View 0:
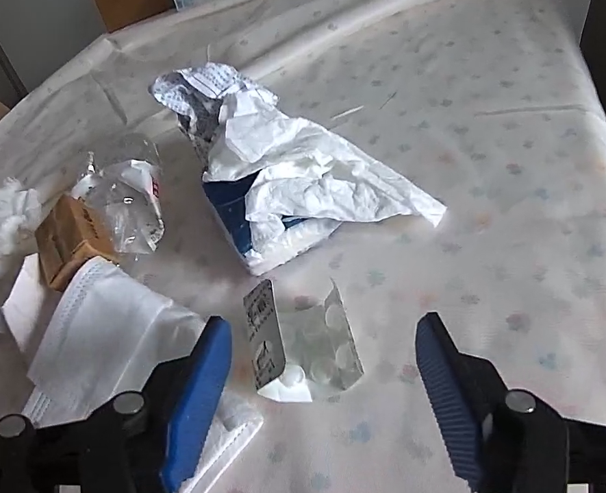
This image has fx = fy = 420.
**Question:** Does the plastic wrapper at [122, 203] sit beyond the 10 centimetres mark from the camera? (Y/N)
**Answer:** Y

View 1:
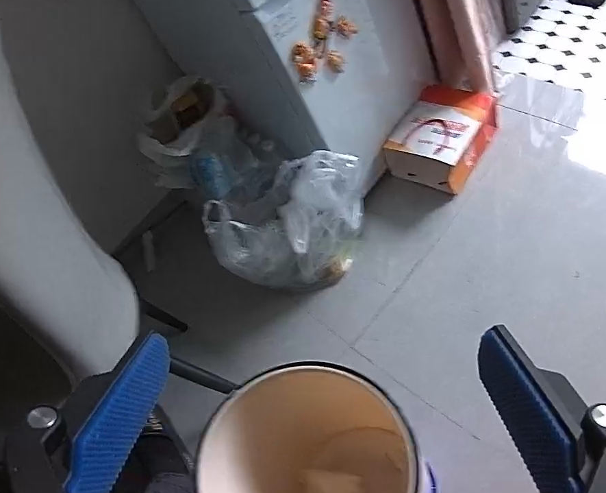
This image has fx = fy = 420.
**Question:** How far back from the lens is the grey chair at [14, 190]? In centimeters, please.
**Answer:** 40.9 centimetres

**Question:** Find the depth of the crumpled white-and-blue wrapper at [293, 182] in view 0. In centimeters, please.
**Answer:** 17.5 centimetres

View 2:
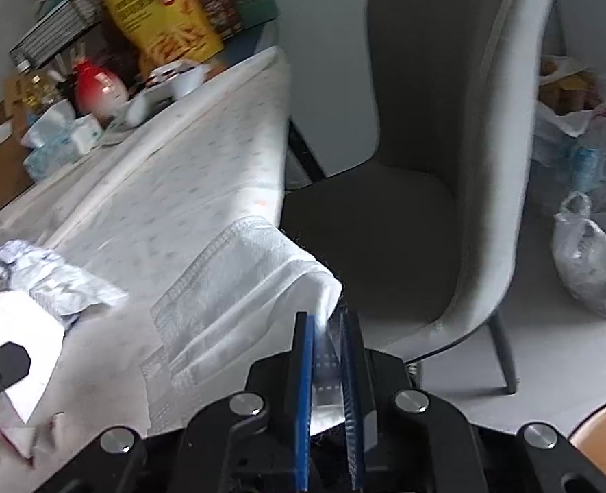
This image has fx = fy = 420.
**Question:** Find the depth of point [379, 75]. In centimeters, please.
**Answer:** 69.9 centimetres

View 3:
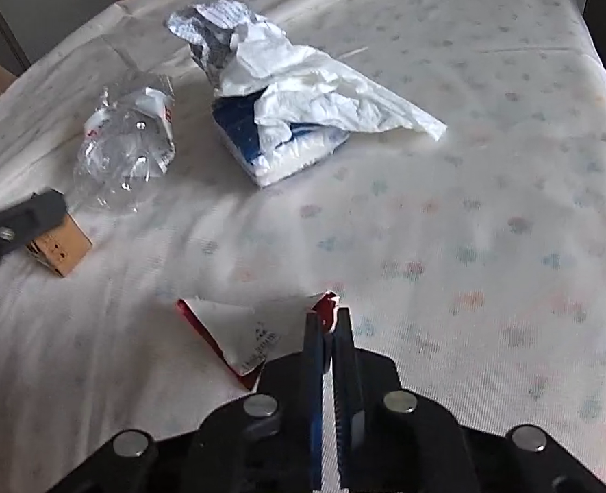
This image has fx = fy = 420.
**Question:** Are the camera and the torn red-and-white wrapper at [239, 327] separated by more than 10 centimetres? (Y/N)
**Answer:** Y

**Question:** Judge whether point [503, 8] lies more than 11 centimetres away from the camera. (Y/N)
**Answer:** Y

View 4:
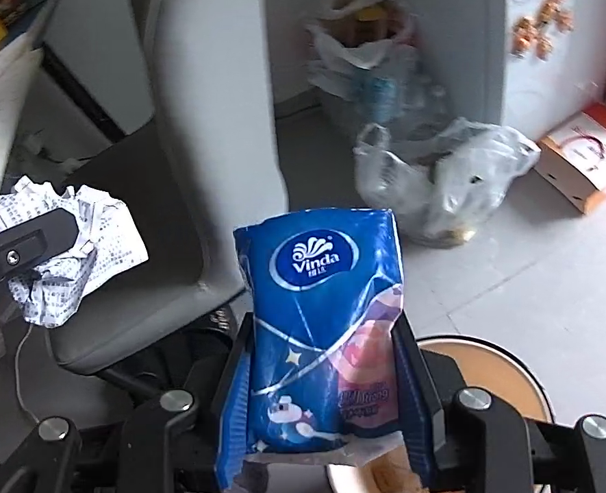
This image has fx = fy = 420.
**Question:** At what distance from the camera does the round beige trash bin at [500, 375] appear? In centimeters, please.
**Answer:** 41.1 centimetres

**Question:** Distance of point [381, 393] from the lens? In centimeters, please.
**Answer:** 9.8 centimetres

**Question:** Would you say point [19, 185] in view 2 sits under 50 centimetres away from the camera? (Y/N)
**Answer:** N

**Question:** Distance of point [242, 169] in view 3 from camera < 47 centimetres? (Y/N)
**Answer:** Y

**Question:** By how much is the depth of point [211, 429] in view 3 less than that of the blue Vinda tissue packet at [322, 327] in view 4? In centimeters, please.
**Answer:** 3.1 centimetres

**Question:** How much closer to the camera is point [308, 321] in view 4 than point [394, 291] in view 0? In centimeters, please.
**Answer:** 6.9 centimetres

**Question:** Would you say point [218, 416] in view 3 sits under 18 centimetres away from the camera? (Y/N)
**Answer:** Y

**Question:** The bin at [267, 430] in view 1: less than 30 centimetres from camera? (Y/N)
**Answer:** N

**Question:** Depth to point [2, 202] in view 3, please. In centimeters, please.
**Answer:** 28.3 centimetres

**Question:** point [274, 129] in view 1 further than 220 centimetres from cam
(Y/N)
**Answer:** N

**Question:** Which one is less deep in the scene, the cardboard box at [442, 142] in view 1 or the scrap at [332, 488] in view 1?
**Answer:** the scrap

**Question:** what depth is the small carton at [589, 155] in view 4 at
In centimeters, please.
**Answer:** 83.0 centimetres

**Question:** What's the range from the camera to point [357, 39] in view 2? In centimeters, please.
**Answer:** 96.5 centimetres

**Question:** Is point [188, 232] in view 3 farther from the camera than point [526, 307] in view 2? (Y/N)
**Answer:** N

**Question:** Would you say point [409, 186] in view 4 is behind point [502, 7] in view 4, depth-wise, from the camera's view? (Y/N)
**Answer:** Y

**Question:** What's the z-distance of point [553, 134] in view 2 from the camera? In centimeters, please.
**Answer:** 79.7 centimetres

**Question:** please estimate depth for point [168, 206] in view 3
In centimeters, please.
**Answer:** 21.4 centimetres

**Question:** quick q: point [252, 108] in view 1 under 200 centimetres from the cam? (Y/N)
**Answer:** Y

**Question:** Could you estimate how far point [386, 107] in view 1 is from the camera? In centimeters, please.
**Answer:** 99.2 centimetres

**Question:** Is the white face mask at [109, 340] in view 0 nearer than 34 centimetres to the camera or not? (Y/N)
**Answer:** Y

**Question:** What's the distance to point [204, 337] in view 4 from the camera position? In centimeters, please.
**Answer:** 87.5 centimetres

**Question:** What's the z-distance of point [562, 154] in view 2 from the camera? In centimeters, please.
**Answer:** 81.2 centimetres

